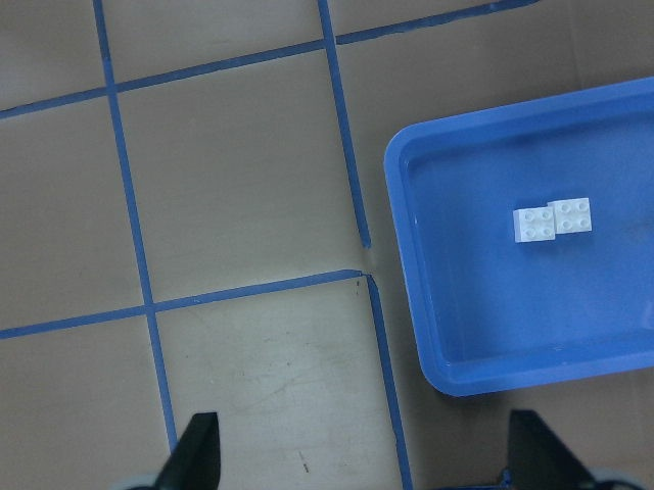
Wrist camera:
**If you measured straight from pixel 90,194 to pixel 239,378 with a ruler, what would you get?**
25.9 cm

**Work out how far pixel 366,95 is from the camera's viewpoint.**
49.1 cm

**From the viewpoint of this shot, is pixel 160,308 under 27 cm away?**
no

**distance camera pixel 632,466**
47.3 cm

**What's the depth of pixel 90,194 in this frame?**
51.8 cm

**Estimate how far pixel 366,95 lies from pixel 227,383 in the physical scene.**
33.9 cm

